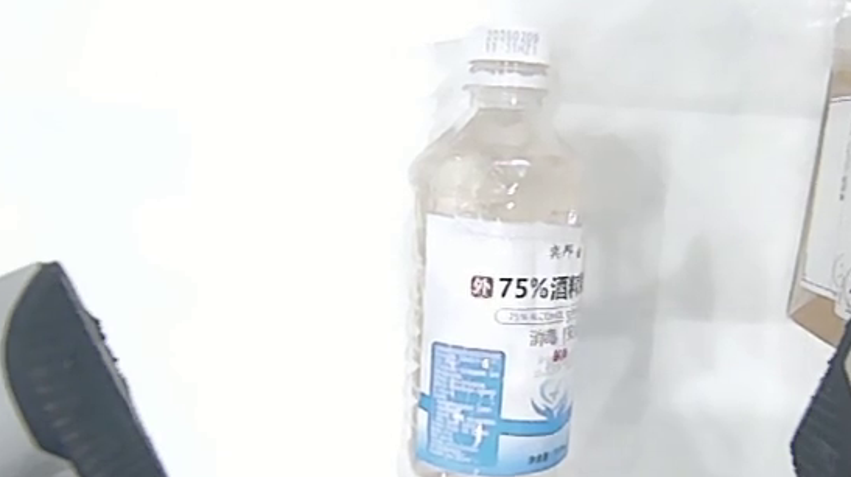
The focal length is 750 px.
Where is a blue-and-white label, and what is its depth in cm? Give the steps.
Pixel: (500, 291)
Edges: (489, 476), (507, 224)
Size in the image = sqrt((507 - 489)^2 + (476 - 224)^2) = 253 px
Real size ≈ 8.9 cm
Distance from the camera = focal length * real size / size in the image = 750 * 8.9 / 253 = 26.4 cm
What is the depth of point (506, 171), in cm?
25.0
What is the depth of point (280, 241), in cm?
30.9
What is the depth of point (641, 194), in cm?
30.5
